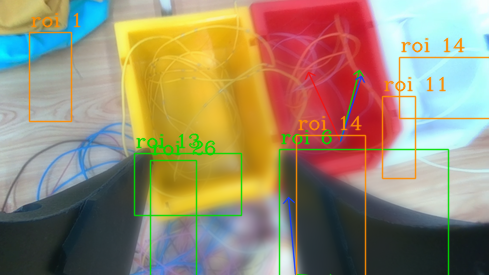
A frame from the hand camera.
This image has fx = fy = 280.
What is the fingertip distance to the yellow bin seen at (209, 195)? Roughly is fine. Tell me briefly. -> The distance separating the yellow bin seen at (209, 195) from the fingertips is 5 inches.
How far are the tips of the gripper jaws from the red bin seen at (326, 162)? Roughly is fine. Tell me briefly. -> Right now, the red bin seen at (326, 162) is 7 inches from the gripper tips.
